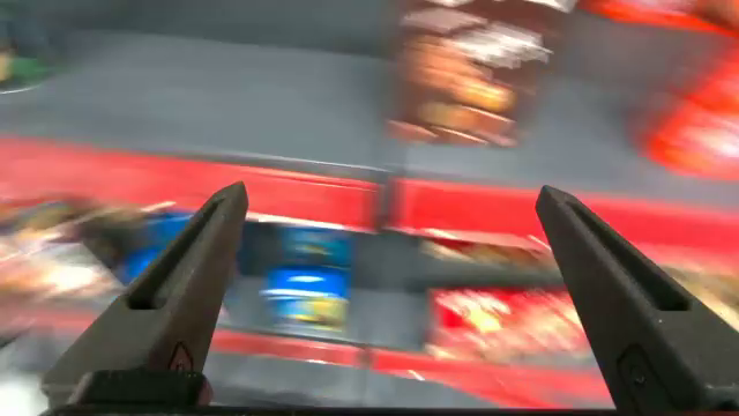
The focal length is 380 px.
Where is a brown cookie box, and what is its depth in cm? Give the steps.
Pixel: (476, 42)
Endpoints: (399, 66), (540, 73)
Size in the image = √((540 − 399)² + (73 − 66)²) = 141 px
True size ≈ 8.6 cm
Distance from the camera = focal length × true size / size in the image = 380 × 8.6 / 141 = 23.2 cm
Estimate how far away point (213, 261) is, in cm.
9.5
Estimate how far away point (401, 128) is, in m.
0.262
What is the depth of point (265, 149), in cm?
25.9
